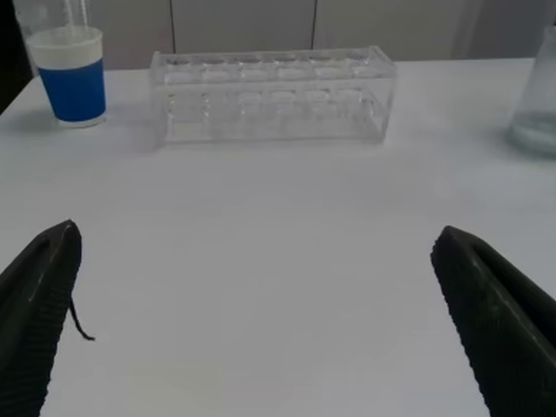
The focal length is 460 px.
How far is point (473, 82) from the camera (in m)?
0.592
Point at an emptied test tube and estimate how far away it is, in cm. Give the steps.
Location: (60, 36)
Edges: (38, 67), (101, 46)
Apparent size = sqrt((101 - 38)^2 + (67 - 46)^2) = 66 px
Real size ≈ 7.0 cm
Depth = focal length * real size / apparent size = 460 * 7.0 / 66 = 48.8 cm
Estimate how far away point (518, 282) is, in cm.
9.1
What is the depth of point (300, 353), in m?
0.277
